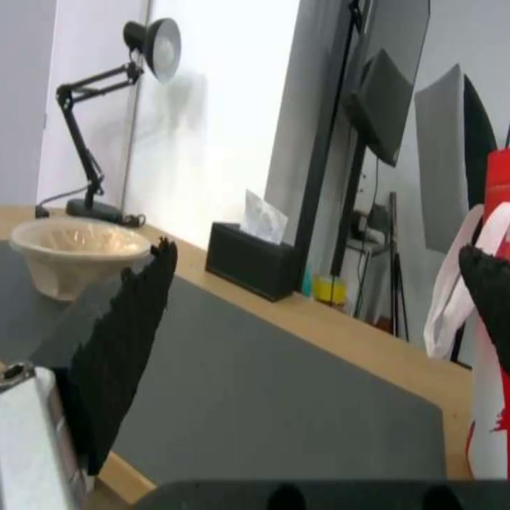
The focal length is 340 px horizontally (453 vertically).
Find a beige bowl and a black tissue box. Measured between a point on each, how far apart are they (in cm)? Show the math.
Beige bowl: pixel (91, 243), depth ≈ 59.3 cm
Black tissue box: pixel (261, 266), depth ≈ 80.6 cm
Offset across the image ≈ 28.0 cm
Depth offset = 80.6 - 59.3 = 21.3 cm
Distance = sqrt(offset across the image^2 + depth offset^2) = sqrt(28.0^2 + 21.3^2) = 35.2 cm
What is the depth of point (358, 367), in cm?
59.0
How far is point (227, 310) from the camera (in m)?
0.627
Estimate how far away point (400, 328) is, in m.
2.989
